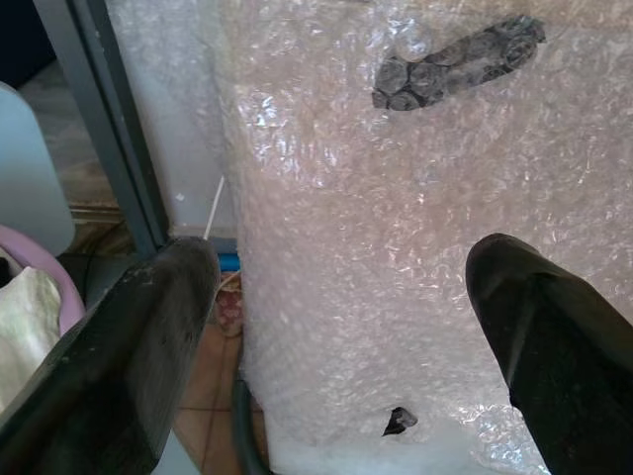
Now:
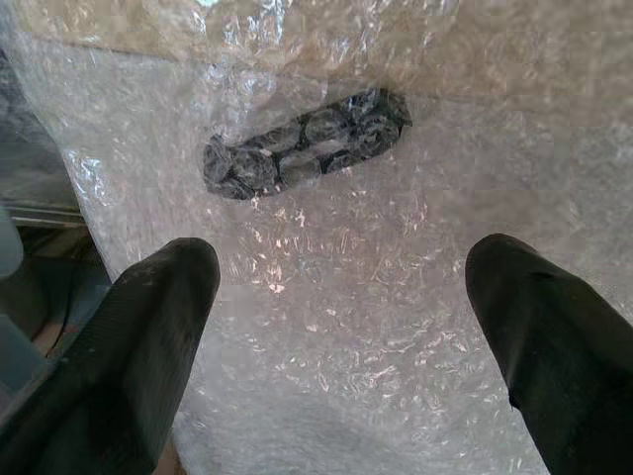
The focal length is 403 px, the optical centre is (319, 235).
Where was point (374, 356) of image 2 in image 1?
hidden
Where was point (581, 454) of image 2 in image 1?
on the gripper
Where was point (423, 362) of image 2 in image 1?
hidden
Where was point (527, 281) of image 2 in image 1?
on the gripper
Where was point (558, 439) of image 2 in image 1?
on the gripper
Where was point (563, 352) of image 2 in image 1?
on the gripper
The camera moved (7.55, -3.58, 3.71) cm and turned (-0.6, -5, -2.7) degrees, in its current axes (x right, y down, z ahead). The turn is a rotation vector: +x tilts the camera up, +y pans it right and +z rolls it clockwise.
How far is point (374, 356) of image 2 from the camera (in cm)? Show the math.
In image 1: hidden, so can't triangulate
Depth by eye ≈ 15.1 cm
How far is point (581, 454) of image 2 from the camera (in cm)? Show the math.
In image 1: it moves with the camera, so can't triangulate
Depth by eye ≈ 6.2 cm
